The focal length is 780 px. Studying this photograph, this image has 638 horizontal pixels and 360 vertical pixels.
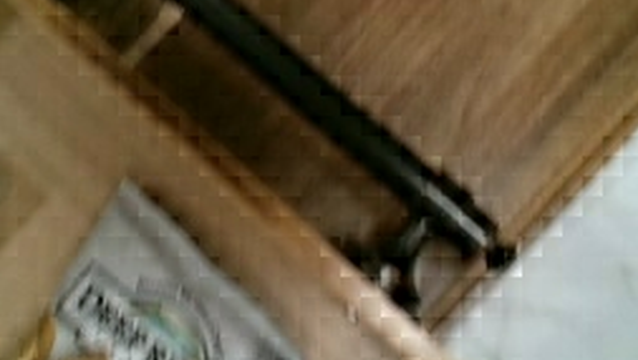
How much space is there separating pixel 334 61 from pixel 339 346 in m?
0.154

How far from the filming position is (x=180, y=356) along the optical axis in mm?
374

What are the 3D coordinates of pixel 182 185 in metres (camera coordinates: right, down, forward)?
(-0.073, 0.003, 0.415)

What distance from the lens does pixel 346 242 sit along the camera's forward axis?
0.405 metres

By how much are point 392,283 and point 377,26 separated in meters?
0.159

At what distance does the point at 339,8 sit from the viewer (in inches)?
17.08

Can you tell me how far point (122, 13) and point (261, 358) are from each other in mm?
207

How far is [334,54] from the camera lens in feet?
1.417

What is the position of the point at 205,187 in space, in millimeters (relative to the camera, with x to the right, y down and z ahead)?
(-61, 4, 414)

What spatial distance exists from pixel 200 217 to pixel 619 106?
0.764 ft

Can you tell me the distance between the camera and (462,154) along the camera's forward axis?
16.69 inches

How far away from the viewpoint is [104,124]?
1.374 feet

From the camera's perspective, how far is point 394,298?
341mm

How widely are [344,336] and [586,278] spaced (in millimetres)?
132

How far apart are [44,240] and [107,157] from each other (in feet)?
0.180

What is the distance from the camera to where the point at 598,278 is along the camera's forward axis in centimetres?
41.8

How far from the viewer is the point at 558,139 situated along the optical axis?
423mm

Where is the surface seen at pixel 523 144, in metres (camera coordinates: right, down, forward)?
(0.110, -0.019, 0.423)
